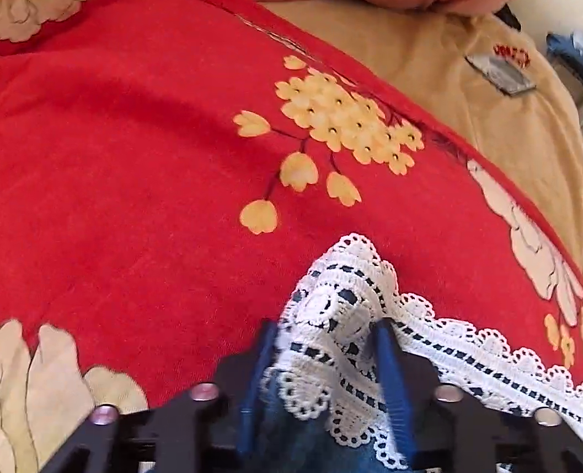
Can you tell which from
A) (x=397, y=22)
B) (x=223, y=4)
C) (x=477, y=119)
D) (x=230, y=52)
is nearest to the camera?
(x=230, y=52)

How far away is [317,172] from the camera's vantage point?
14.7 cm

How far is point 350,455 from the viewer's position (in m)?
0.091

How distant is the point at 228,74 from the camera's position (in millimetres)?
169

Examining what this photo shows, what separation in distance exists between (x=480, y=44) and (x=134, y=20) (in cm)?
45.8

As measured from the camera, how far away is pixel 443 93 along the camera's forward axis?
0.247 metres

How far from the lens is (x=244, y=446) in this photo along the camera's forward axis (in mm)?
64

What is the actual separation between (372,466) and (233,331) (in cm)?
6.7

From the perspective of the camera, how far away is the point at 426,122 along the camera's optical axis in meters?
0.202

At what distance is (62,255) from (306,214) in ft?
0.340

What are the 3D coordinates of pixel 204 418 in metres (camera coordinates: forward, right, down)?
(0.071, -0.021, 0.043)

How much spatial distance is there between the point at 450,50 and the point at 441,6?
9.7cm

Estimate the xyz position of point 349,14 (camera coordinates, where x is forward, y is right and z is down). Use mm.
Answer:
(292, 54, -231)

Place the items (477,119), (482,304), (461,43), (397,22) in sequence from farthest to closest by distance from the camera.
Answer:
(461,43), (397,22), (477,119), (482,304)

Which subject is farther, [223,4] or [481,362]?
[223,4]

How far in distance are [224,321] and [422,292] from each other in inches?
3.20

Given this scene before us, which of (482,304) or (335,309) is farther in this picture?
(482,304)

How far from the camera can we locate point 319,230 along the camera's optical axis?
141 millimetres

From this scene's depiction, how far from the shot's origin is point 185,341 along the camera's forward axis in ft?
0.363

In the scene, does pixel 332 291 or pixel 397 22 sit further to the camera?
pixel 397 22

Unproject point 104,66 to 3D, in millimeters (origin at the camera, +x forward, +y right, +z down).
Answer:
(150, -105, -94)

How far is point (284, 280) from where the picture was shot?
0.423 ft

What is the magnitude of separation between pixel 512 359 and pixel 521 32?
1700 millimetres
